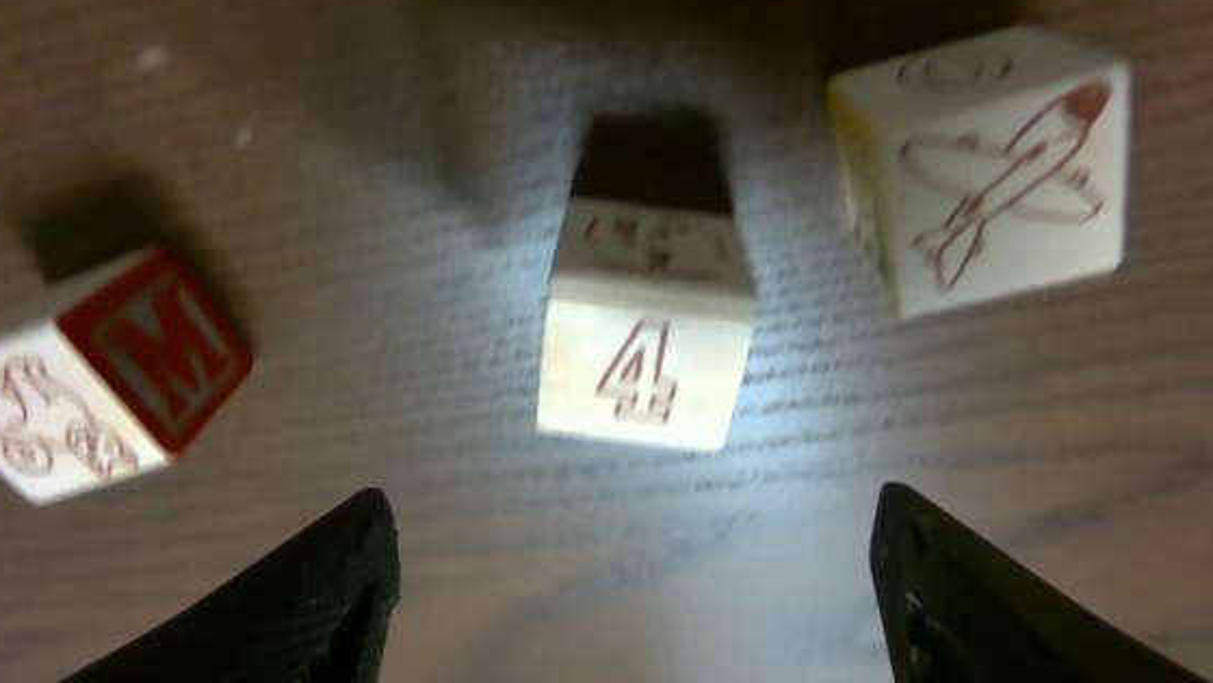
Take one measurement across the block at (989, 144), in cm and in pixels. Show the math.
Real span ~ 3.7 cm
Endpoints: (966, 43), (1023, 290)
Span in the image = sqrt((1023 - 966)**2 + (290 - 43)**2) = 253 px
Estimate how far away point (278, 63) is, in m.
0.12
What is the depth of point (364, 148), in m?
0.12
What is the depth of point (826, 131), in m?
0.12
